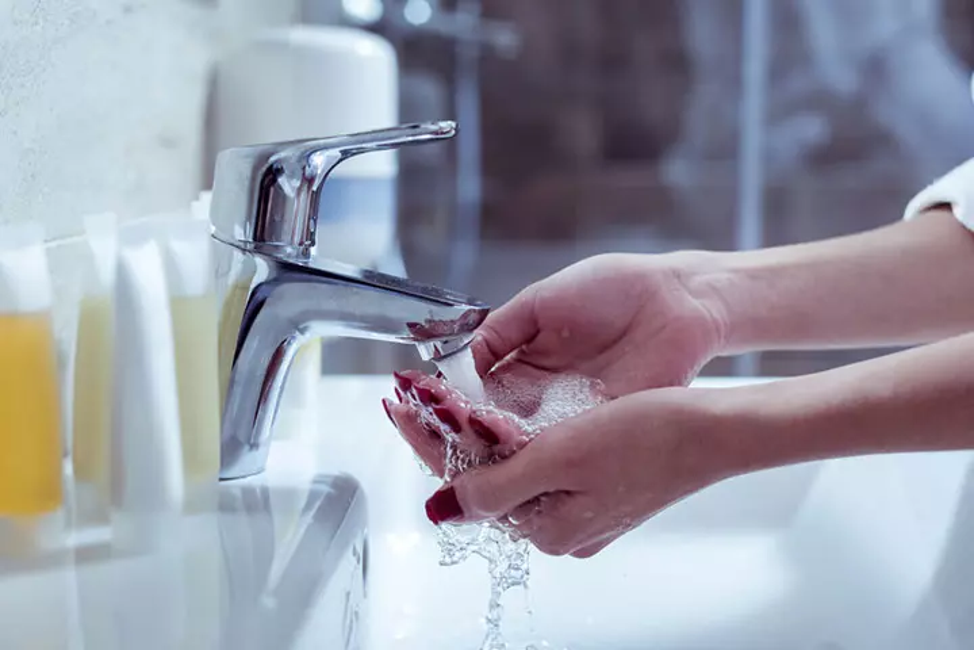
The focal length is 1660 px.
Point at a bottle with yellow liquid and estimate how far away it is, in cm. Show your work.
Position in the image: (195, 351)
Opposite edges: (187, 218), (203, 508)
Span in pixels = √((203 - 187)² + (508 - 218)²) = 290 px
Actual span ≈ 12.9 cm
Distance = focal length · actual span / span in pixels = 1660 · 12.9 / 290 = 73.8 cm
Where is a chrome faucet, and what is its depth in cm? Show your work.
Position in the image: (306, 282)
Opposite edges: (260, 471), (338, 136)
Span in pixels = √((338 - 260)² + (471 - 136)²) = 344 px
Actual span ≈ 14.8 cm
Distance = focal length · actual span / span in pixels = 1660 · 14.8 / 344 = 71.4 cm
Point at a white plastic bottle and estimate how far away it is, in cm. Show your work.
Position in the image: (144, 402)
Opposite edges: (138, 232), (146, 546)
Span in pixels = √((146 - 138)² + (546 - 232)²) = 314 px
Actual span ≈ 13.3 cm
Distance = focal length · actual span / span in pixels = 1660 · 13.3 / 314 = 70.3 cm
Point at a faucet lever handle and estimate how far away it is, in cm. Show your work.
Position in the image: (292, 184)
Opposite edges: (214, 225), (452, 122)
Span in pixels = √((452 - 214)² + (225 - 122)²) = 259 px
Actual span ≈ 11.1 cm
Distance = focal length · actual span / span in pixels = 1660 · 11.1 / 259 = 71.1 cm
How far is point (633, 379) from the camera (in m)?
0.869
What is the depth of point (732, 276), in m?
0.913
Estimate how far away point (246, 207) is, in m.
0.708
